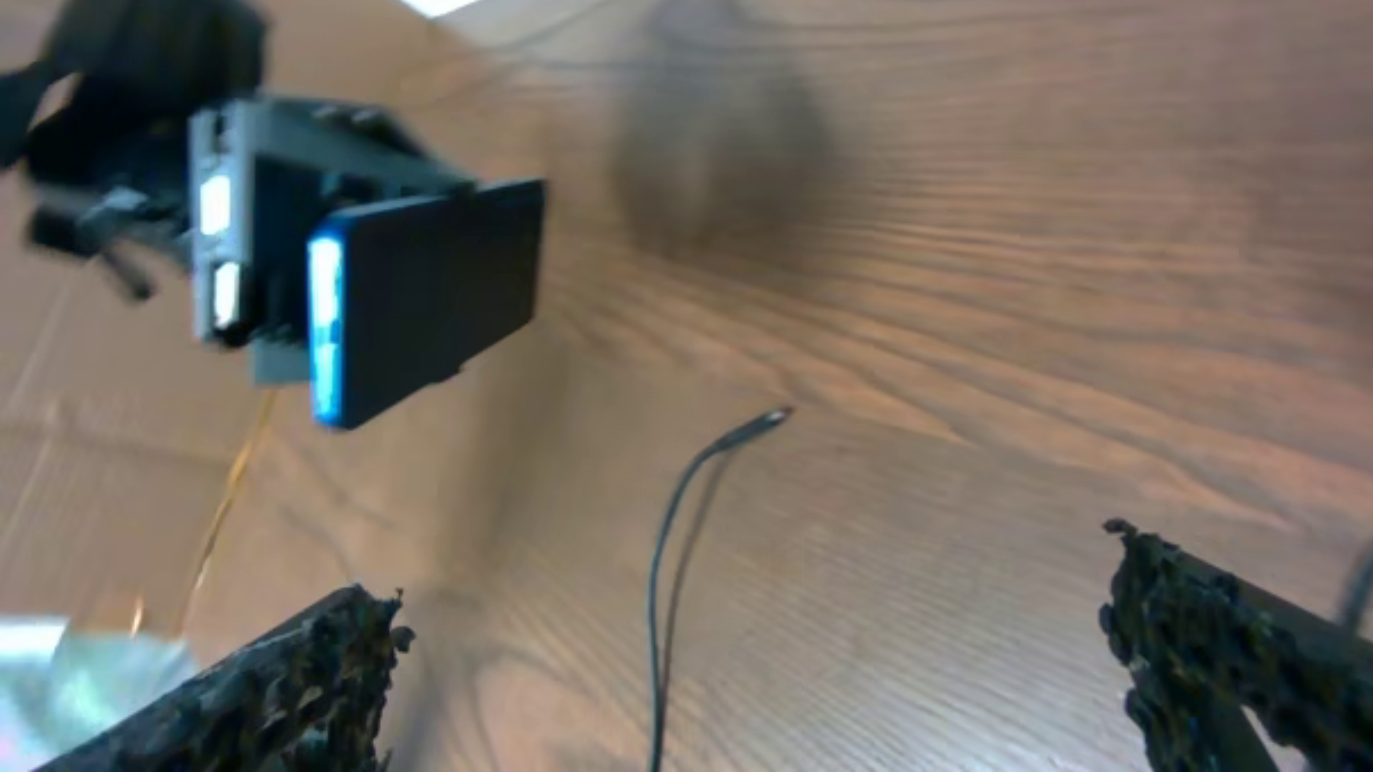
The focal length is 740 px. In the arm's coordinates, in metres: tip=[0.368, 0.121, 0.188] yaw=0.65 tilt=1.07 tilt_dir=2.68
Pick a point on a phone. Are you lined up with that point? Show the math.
Phone: at (422, 294)
Going straight down, the gripper lands at: (1125, 695)
Gap right in the image: about -0.172 m
Gap up in the image: about 0.134 m
Image right, in the arm's axes = (cos(yaw), sin(yaw)) = (cos(0.65), sin(0.65)) = (0.796, 0.605)
Image up, in the arm's axes = (-sin(yaw), cos(yaw)) = (-0.605, 0.796)
Move = gap right * image right + gap up * image up = -0.172 * (0.796, 0.605) + 0.134 * (-0.605, 0.796) = (-0.218, 0.003) m
Target = tip + move = (0.368, 0.121) + (-0.218, 0.003) = (0.150, 0.124) m
Length of the move = sqrt((-0.218)^2 + 0.003^2) = 0.218 m
Lined up (within 0.02 m)? 0.218 >= 0.02, so no
